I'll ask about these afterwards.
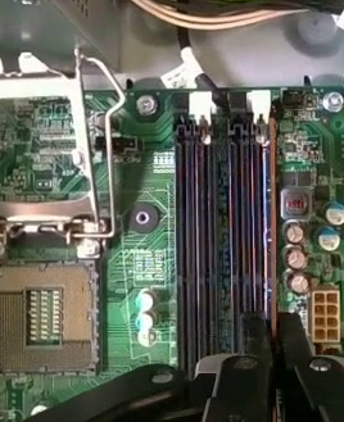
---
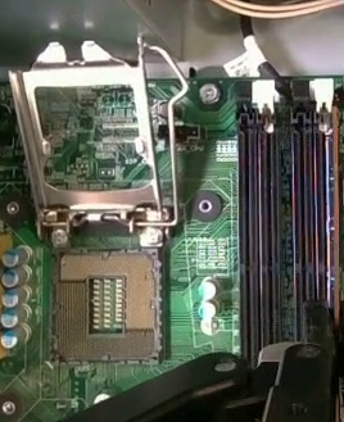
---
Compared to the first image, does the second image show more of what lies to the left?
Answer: yes
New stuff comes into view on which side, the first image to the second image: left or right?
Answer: left
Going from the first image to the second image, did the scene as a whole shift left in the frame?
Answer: no
